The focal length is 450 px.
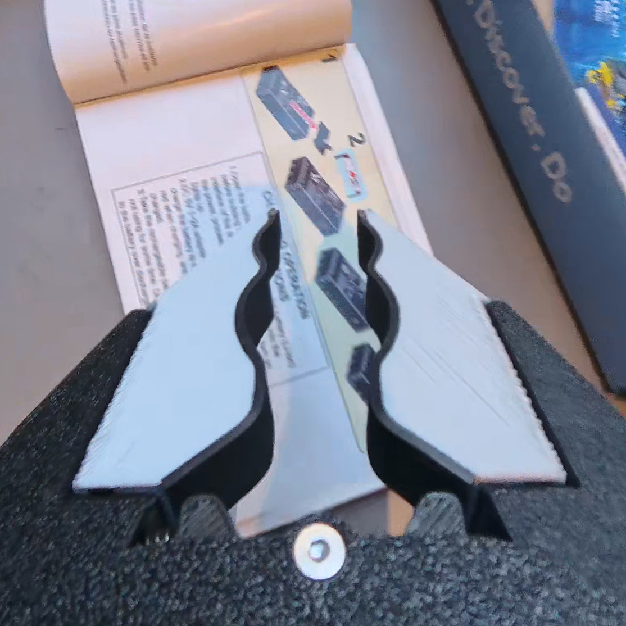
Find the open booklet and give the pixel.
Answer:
[251,213]

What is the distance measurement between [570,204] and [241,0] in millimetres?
157

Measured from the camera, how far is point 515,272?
0.202 meters

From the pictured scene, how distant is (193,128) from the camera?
0.644ft

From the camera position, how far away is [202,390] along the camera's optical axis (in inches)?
3.10

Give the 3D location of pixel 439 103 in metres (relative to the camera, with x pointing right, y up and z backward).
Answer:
(0.062, 0.103, -0.208)

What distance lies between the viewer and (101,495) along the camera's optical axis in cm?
6.5

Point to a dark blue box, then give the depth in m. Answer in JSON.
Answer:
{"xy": [514, 84], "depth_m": 0.176}

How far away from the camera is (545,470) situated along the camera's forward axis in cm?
6.7

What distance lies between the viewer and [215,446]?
0.070m

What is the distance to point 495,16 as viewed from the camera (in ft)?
0.562

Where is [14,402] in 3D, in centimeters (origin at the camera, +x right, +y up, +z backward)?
(-11.8, -3.4, -18.8)

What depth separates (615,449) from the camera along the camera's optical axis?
69mm
